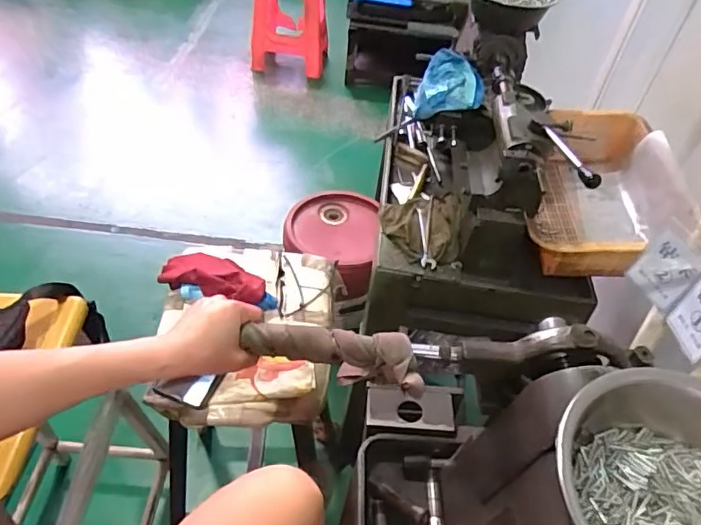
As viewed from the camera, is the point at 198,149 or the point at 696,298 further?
the point at 198,149

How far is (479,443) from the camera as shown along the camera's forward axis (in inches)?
22.14

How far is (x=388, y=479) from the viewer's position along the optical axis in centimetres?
68.1

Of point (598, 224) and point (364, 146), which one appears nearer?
point (598, 224)

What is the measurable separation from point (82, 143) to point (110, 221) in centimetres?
66.6

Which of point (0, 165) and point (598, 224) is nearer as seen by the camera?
point (598, 224)

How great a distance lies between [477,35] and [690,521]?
37.66 inches

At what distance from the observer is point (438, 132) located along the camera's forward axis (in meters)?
0.942

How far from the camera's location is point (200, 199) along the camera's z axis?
2.142 metres

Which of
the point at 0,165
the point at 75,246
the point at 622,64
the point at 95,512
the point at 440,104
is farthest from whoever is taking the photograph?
the point at 0,165

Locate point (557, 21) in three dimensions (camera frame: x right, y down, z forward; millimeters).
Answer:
(786, -911, 2028)

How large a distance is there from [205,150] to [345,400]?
1534 mm

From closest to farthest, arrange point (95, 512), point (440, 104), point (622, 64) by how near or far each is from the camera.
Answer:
point (440, 104) < point (95, 512) < point (622, 64)

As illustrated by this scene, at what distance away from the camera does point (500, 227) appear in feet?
2.844

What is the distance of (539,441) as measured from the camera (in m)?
0.460

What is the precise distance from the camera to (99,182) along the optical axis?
7.256 feet

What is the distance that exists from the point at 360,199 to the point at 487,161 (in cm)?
70.0

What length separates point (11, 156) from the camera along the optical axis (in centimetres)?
224.1

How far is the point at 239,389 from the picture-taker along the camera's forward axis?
0.728m

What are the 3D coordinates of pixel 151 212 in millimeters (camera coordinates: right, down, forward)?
(-750, -188, 2012)

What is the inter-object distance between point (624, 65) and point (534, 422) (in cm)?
139.6

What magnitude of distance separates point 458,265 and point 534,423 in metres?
0.466

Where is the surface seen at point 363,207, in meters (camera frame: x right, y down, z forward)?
(0.037, -0.163, 1.579)
